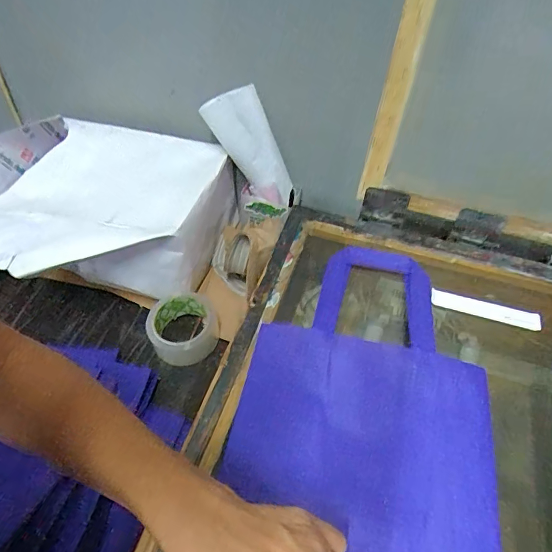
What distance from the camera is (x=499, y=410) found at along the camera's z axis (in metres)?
0.579

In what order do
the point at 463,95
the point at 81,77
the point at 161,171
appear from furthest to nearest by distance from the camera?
the point at 81,77 → the point at 161,171 → the point at 463,95

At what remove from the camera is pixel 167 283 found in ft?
2.005

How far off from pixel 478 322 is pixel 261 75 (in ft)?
1.608

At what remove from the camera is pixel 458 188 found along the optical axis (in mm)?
599

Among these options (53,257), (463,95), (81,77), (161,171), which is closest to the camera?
(463,95)

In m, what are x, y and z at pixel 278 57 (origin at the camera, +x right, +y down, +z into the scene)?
(0.003, -0.277, 0.533)

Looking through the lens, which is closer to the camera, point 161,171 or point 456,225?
point 456,225

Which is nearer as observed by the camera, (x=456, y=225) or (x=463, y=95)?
(x=463, y=95)

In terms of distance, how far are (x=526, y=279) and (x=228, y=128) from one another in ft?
1.525

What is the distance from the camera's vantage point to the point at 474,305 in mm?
507

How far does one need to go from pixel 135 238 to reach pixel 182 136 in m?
0.234

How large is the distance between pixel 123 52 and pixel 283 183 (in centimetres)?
32.9

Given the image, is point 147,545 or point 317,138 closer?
point 147,545

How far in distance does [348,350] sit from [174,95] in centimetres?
47.9

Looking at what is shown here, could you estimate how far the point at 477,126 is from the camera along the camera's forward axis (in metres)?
0.474

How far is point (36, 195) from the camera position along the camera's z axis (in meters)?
0.644

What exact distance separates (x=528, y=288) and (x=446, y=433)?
0.264 metres

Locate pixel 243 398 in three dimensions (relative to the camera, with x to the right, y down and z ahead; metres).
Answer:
(-0.034, 0.127, 0.436)

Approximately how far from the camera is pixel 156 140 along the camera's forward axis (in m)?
0.712

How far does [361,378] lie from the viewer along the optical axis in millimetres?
434

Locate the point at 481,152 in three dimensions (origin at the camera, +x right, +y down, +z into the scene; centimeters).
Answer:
(25.6, -15.4, 52.6)

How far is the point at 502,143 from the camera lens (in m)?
0.499
